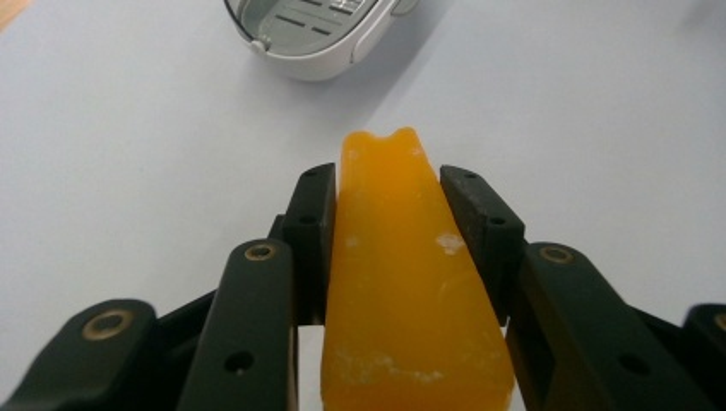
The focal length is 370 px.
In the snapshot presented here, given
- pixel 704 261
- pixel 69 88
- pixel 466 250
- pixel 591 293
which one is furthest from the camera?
pixel 69 88

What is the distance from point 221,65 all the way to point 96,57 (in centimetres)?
9.2

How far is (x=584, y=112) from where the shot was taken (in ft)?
0.74

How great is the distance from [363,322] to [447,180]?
0.05 metres

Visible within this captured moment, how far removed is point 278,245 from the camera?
0.247 ft

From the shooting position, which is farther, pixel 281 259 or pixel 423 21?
pixel 423 21

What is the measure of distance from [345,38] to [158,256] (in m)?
0.17

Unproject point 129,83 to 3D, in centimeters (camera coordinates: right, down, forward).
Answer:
(-15.9, -8.4, 25.1)

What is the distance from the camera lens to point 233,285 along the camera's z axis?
0.209 ft

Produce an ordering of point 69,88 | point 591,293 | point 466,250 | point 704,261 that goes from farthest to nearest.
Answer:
point 69,88, point 704,261, point 466,250, point 591,293

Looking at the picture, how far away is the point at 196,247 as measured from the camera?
0.726 ft

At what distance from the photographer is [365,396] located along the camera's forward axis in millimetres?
61

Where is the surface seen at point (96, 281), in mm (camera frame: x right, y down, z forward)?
(-159, 45, 220)

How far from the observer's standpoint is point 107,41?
0.854ft

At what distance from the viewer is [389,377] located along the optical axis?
61 millimetres

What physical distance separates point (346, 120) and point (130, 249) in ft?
0.50

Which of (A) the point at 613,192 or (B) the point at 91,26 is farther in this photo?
(B) the point at 91,26

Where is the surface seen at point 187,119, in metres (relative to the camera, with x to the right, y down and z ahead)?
(-0.115, -0.057, 0.242)

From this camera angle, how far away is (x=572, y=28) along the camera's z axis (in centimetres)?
23.9

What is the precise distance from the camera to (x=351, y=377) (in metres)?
0.06

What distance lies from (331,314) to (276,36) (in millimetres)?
177

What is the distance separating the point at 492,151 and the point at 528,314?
167 mm
